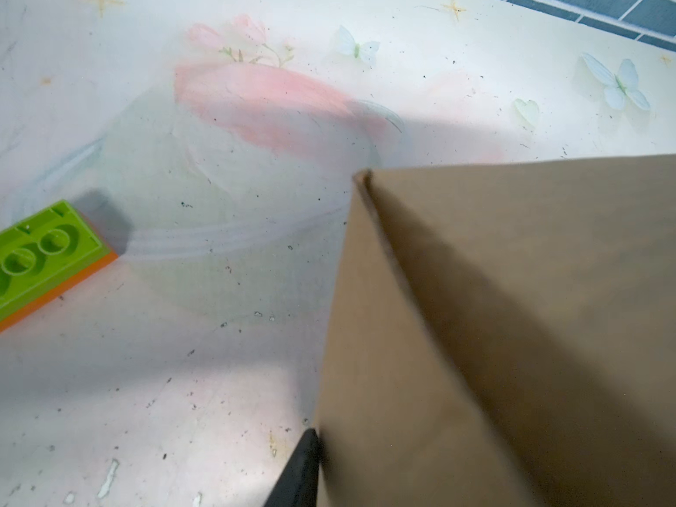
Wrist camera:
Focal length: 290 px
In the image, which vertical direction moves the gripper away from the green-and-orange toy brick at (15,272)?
Down.
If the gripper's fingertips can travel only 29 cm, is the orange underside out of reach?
Nope.
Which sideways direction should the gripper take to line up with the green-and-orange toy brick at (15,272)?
Left.
